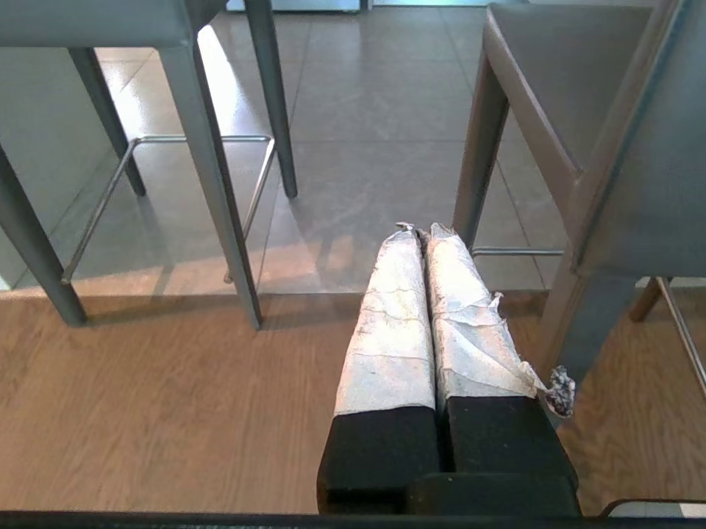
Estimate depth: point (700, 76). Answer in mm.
Approx. 200 millimetres

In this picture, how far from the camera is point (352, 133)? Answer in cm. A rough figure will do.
Approx. 144 centimetres

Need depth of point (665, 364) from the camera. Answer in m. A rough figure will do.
Approx. 0.84 metres

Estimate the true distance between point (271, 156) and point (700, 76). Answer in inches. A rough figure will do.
Approx. 40 inches

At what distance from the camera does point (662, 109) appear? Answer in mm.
Approx. 215 millimetres

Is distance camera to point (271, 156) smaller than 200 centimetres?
Yes

